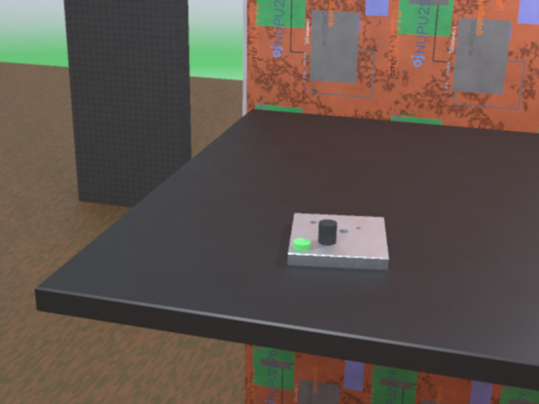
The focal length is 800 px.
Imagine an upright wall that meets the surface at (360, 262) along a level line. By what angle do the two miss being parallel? 1 deg
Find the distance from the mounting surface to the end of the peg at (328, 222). 2.5 cm
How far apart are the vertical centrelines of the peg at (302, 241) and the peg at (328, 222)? 3.5 cm
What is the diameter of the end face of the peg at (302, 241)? 2.0 cm
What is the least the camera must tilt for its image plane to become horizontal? 69 deg
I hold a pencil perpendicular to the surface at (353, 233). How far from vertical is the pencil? 1 deg
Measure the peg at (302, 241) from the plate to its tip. 0.7 cm
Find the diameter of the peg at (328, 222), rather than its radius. 2.2 cm
